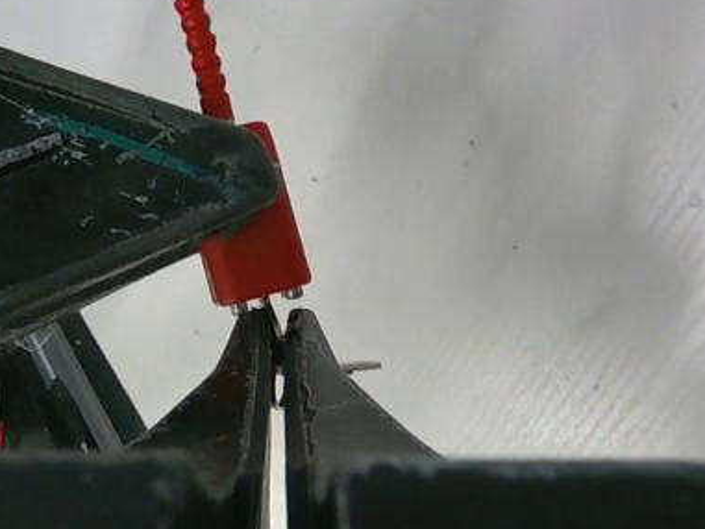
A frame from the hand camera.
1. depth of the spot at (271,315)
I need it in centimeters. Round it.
13 cm
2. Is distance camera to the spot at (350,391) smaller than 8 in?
yes
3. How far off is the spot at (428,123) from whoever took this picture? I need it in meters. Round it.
0.23 m
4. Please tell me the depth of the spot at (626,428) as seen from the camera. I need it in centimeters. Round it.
19 cm
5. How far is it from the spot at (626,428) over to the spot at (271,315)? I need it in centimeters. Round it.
11 cm
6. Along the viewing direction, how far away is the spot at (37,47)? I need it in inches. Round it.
17 in
